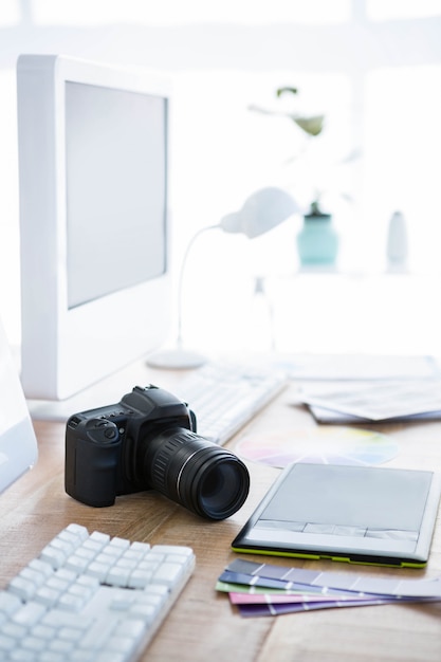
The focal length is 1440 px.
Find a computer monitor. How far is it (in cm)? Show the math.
Position in the image: (90, 220)
Endpoints: (87, 385), (93, 65)
Size in pixels = √((93 - 87)² + (385 - 65)²) = 320 px
Physical size ≈ 37.5 cm
Depth = focal length · physical size / size in pixels = 1440 · 37.5 / 320 = 168.8 cm
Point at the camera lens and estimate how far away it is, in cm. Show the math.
Position in the image: (196, 473)
Endpoints: (146, 444), (244, 500)
Size in pixels = √((244 - 146)² + (500 - 444)²) = 113 px
Physical size ≈ 11.0 cm
Depth = focal length · physical size / size in pixels = 1440 · 11.0 / 113 = 140.2 cm
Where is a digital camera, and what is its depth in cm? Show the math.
Position in the image: (151, 457)
Endpoints: (67, 434), (249, 482)
Size in pixels = √((249 - 67)² + (482 - 434)²) = 188 px
Physical size ≈ 18.6 cm
Depth = focal length · physical size / size in pixels = 1440 · 18.6 / 188 = 142.5 cm
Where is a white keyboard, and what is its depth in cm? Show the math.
Position in the image: (227, 397)
Endpoints: (190, 408), (286, 378)
Size in pixels = √((286 - 190)² + (408 - 378)²) = 101 px
Physical size ≈ 12.3 cm
Depth = focal length · physical size / size in pixels = 1440 · 12.3 / 101 = 175.4 cm
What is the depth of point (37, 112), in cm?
155.2
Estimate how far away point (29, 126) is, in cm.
155.7
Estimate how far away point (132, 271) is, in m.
1.888
